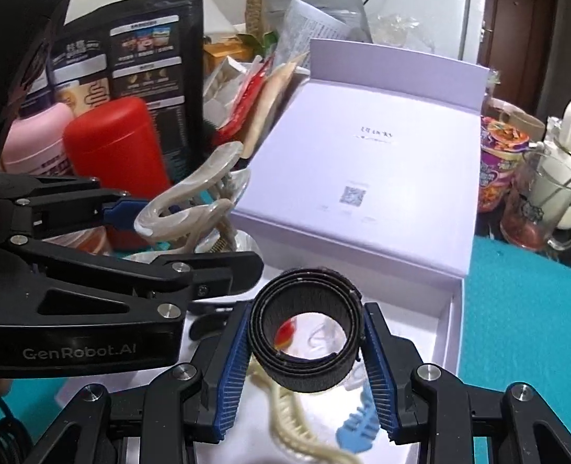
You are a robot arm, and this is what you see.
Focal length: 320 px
### How far away does the surface at (358, 384) sit from the point where this was shot? Tell me briefly.
21.5 cm from the camera.

### How far away from the viewer does the surface at (500, 357) sit? Tell me briefly.
Estimated at 21.5 cm.

### The surface at (300, 236) or the surface at (166, 207), farther from camera? Tell me briefly.
The surface at (300, 236) is the more distant one.

### What distance separates the surface at (477, 306) from the camera? Tell me briefly.
Somewhere near 25.6 cm.

### the camera and the surface at (46, 225) less than 30 cm apart? Return a boolean.
True

### Guess how far the surface at (431, 239) is from the lens. Tell me briefly.
Depth: 24.0 cm.

### How far is it from the surface at (431, 239) over to the surface at (300, 236)? Tell me briefly.
10.8 cm

